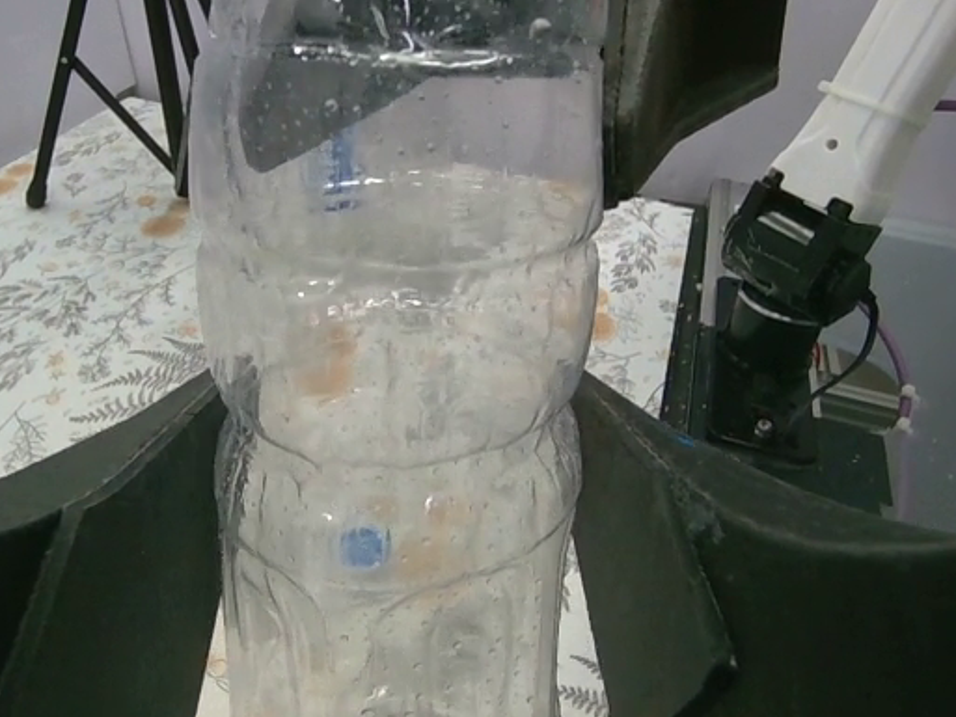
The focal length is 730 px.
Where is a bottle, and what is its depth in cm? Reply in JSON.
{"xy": [397, 172], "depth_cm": 9.1}
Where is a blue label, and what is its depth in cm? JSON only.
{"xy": [364, 544], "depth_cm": 10.1}
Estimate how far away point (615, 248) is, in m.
0.684
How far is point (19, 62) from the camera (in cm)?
80.5
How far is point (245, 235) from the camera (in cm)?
9.7
